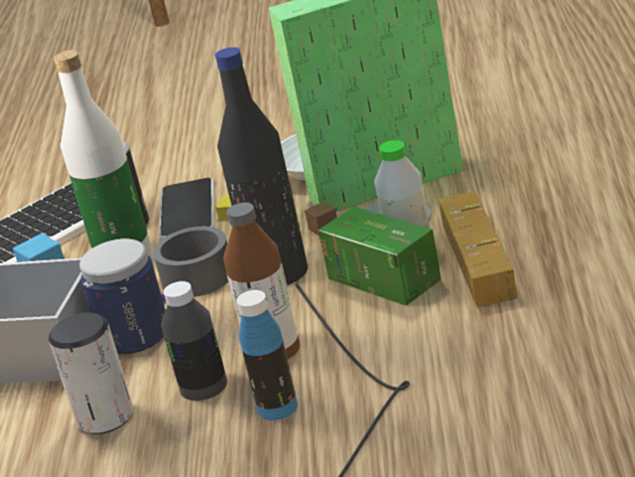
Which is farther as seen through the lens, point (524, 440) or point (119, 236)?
point (119, 236)

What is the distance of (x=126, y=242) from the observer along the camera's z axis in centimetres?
176.3

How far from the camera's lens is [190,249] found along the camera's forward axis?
6.287 feet

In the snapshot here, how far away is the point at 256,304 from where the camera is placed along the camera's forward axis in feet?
5.029

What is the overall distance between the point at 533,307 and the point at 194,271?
0.425 metres

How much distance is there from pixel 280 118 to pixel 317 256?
0.444m

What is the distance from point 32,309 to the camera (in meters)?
1.860

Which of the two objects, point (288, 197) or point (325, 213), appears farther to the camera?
point (325, 213)

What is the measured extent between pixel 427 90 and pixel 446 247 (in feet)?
0.749

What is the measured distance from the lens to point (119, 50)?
265.8 centimetres

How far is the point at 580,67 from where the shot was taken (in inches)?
87.75

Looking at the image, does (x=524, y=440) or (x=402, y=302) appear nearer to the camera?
(x=524, y=440)

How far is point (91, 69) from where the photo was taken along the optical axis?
2.602 metres

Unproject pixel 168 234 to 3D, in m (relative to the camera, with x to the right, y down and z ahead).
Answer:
(-0.201, -0.006, 1.994)

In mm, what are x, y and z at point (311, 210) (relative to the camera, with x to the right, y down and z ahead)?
(-8, -37, 1930)

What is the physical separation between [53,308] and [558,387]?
2.163 feet

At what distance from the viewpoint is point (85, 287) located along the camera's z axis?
5.688ft
